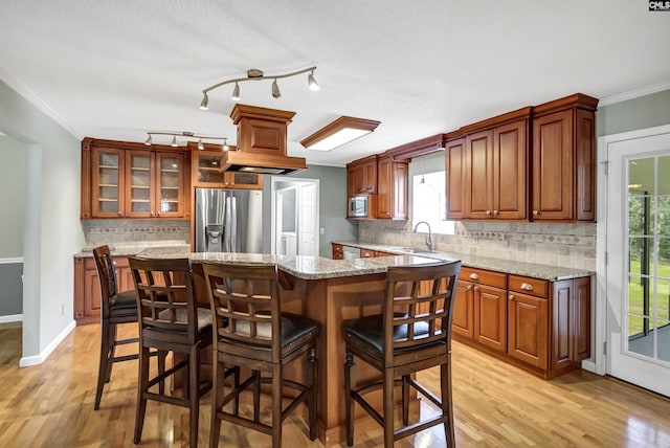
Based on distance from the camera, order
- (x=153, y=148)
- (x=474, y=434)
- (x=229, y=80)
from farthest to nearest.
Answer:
(x=153, y=148) → (x=229, y=80) → (x=474, y=434)

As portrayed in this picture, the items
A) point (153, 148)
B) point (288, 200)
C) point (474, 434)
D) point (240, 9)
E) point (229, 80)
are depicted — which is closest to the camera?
point (240, 9)

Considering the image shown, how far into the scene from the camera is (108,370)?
8.60ft

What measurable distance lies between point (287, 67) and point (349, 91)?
631 mm

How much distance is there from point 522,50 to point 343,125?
5.83 feet

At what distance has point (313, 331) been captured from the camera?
76.7 inches

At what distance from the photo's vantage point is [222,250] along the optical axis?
186 inches

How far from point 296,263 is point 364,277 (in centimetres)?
46

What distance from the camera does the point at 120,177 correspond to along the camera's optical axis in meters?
4.64

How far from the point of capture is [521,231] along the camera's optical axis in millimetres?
3613

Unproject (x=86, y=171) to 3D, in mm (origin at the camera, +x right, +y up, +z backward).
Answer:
(-3205, 681, -4445)

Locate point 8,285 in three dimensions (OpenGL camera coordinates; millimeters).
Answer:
(-3982, -748, -4211)

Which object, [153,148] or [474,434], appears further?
[153,148]

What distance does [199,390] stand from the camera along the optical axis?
6.57ft

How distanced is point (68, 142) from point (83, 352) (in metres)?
2.31

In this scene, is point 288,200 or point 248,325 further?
point 288,200

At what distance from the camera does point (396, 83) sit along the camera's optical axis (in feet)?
8.64

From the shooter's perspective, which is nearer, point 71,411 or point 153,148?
point 71,411

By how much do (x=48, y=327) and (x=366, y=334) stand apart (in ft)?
10.8

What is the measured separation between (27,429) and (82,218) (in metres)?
2.93

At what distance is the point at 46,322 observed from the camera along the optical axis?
128 inches

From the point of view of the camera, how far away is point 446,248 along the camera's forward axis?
14.9 ft

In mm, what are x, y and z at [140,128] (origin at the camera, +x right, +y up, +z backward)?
(-2213, 1092, -3930)
